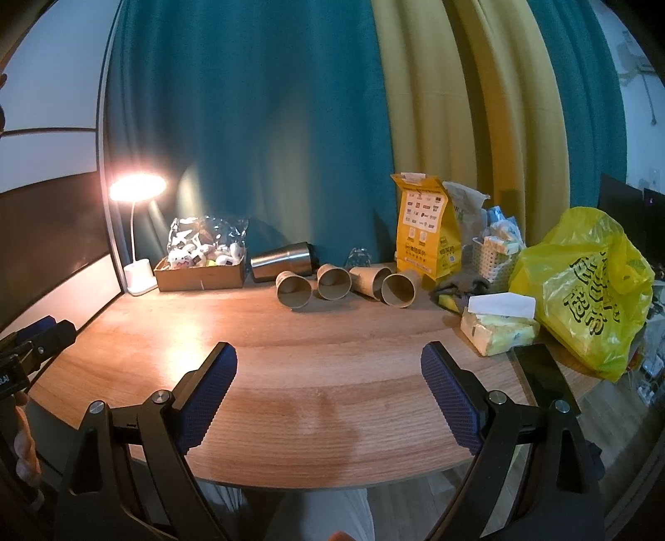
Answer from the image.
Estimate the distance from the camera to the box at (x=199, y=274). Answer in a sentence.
Along the camera's viewing axis, the box at (x=199, y=274) is 59.5 cm out.

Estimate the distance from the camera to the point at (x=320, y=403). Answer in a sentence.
Along the camera's viewing axis, the point at (x=320, y=403) is 32.1 cm out.

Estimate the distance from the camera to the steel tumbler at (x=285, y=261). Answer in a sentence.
Along the camera's viewing axis, the steel tumbler at (x=285, y=261) is 63.2 cm out.

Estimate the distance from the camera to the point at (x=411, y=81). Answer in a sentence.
Along the camera's viewing axis, the point at (x=411, y=81) is 48.4 cm out.

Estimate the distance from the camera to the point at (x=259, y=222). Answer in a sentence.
Along the camera's viewing axis, the point at (x=259, y=222) is 64.1 cm out.

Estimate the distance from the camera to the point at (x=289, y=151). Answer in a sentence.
Along the camera's viewing axis, the point at (x=289, y=151) is 56.3 cm out.

